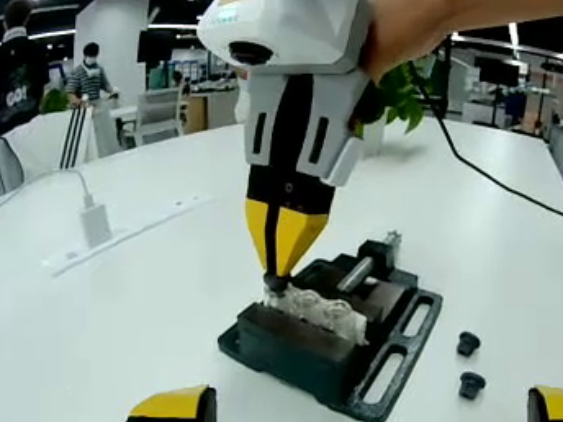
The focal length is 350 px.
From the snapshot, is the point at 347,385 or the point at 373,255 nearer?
the point at 347,385

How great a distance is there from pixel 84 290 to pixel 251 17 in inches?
12.71

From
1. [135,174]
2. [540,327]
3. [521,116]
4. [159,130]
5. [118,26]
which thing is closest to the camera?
[540,327]

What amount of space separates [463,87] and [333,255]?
513.4 centimetres

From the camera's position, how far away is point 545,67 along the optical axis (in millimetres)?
4654

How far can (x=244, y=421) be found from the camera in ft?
0.611

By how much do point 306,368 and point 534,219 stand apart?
488mm

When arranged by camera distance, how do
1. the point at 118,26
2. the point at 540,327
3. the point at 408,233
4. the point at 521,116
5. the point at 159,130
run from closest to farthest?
1. the point at 540,327
2. the point at 408,233
3. the point at 159,130
4. the point at 521,116
5. the point at 118,26

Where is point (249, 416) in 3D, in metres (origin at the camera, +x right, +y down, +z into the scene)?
(-0.026, 0.126, 0.190)

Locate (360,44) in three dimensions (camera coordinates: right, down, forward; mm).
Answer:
(38, -90, 168)

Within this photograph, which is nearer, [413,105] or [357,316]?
[357,316]

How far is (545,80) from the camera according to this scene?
435.1 cm

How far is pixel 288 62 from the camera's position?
0.173 m

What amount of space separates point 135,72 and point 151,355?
6.285 m

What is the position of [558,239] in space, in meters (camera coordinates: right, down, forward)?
(0.407, 0.034, 0.392)

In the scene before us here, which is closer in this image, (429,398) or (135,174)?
(429,398)

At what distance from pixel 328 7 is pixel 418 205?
0.436 metres

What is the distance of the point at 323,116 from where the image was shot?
185 millimetres

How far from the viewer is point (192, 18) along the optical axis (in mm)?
5753

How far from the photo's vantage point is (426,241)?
0.402 meters

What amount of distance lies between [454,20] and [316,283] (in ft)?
0.716

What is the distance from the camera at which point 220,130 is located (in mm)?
1278

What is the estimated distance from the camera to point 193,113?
4816 mm
